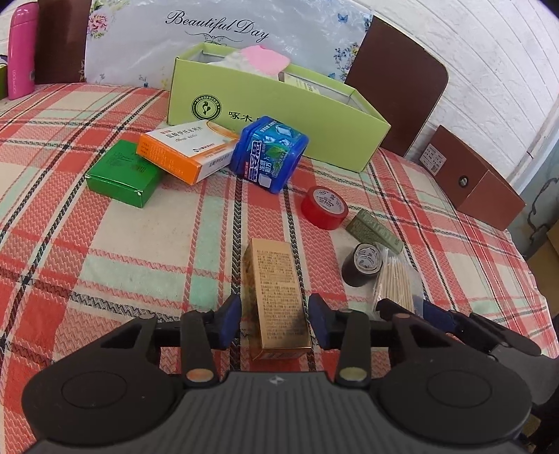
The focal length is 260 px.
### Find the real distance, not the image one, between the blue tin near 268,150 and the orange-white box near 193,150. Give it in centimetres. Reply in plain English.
The distance from the blue tin near 268,150 to the orange-white box near 193,150 is 6.9 cm.

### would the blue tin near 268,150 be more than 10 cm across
no

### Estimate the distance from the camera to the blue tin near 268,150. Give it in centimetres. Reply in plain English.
The blue tin near 268,150 appears at a camera distance of 22.9 cm.

